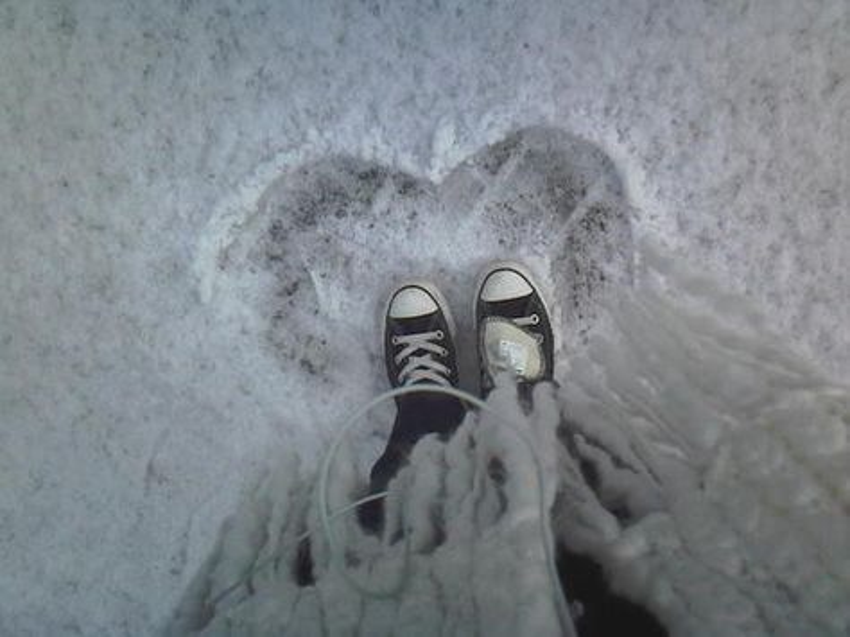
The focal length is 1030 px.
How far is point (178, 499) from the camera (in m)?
1.348
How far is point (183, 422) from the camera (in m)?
1.358
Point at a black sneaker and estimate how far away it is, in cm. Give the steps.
Location: (513, 327)
Opposite edges: (503, 262), (522, 383)
Span in the image = sqrt((522 - 503)^2 + (383 - 262)^2) = 122 px
Real span ≈ 15.9 cm
Depth = focal length * real span / span in the image = 1030 * 15.9 / 122 = 134.2 cm
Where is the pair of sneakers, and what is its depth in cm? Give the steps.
Location: (494, 325)
Opposite edges: (384, 341), (551, 323)
Span in the image = sqrt((551 - 384)^2 + (341 - 323)^2) = 168 px
Real span ≈ 22.0 cm
Depth = focal length * real span / span in the image = 1030 * 22.0 / 168 = 134.9 cm
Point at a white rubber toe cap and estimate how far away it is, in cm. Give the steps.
Location: (504, 286)
Opposite edges: (481, 289), (528, 282)
Span in the image = sqrt((528 - 481)^2 + (289 - 282)^2) = 48 px
Real span ≈ 6.1 cm
Depth = focal length * real span / span in the image = 1030 * 6.1 / 48 = 130.9 cm
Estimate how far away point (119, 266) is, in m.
1.342
